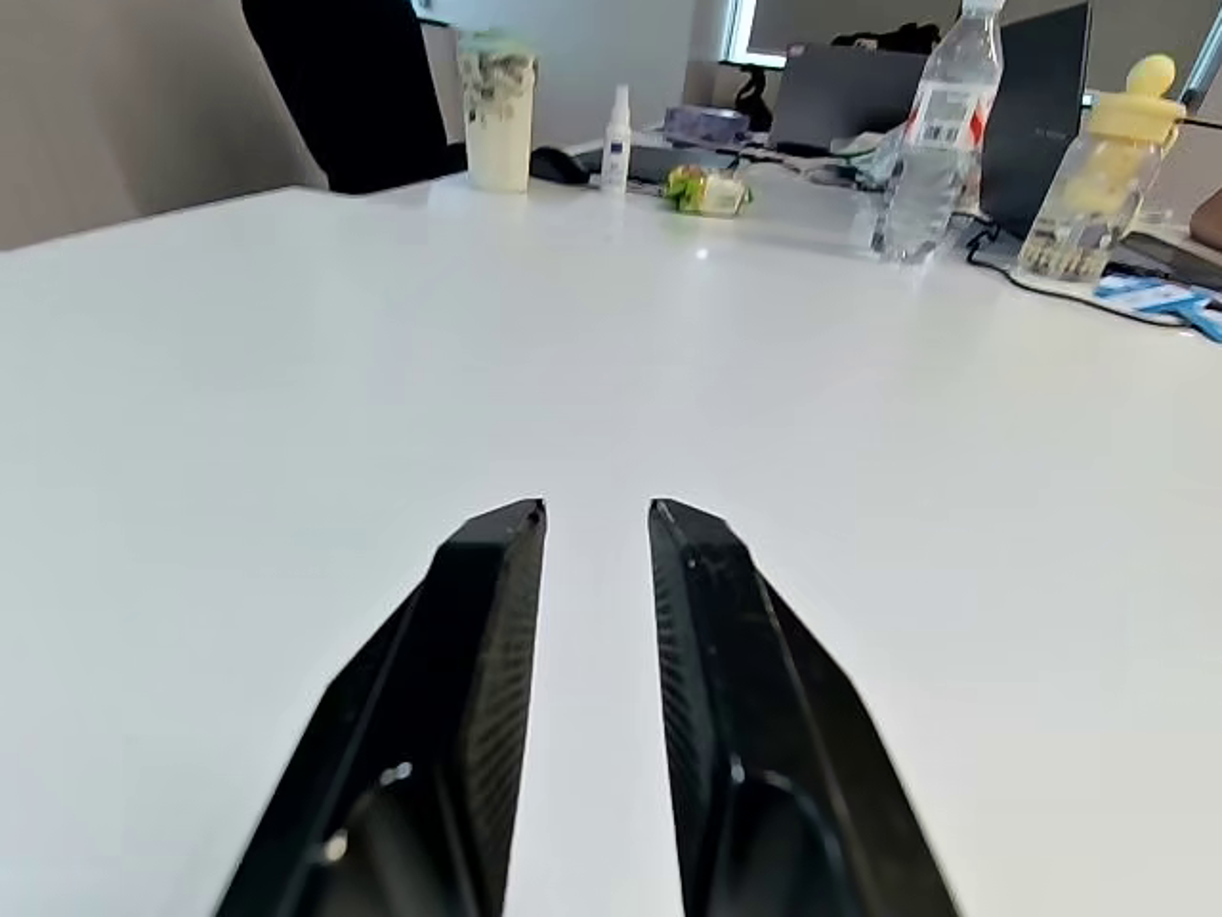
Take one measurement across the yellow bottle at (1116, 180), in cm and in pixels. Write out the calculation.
Real span ≈ 8.1 cm
Endpoints: (1064, 155), (1146, 195)
Apparent span = √((1146 - 1064)² + (195 - 155)²) = 91 px
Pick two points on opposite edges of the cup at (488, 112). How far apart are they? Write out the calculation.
Real span ≈ 7.0 cm
Endpoints: (464, 112), (531, 112)
Apparent span = 531 - 464 = 67 px
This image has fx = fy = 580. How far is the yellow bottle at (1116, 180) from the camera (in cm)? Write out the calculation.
Distance = focal length · real span / apparent span = 580 · 8.1 / 91 = 51.6 cm
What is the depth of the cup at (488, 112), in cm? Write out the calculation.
Distance = focal length · real span / apparent span = 580 · 7.0 / 67 = 60.6 cm
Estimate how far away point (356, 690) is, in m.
0.061
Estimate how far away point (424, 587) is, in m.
0.068
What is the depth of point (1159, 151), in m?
0.499
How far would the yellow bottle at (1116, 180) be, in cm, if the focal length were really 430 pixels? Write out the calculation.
Distance = focal length · real span / apparent span = 430 · 8.1 / 91 = 38.3 cm
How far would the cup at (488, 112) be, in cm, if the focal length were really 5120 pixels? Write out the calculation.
Distance = focal length · real span / apparent span = 5120 · 7.0 / 67 = 534.9 cm
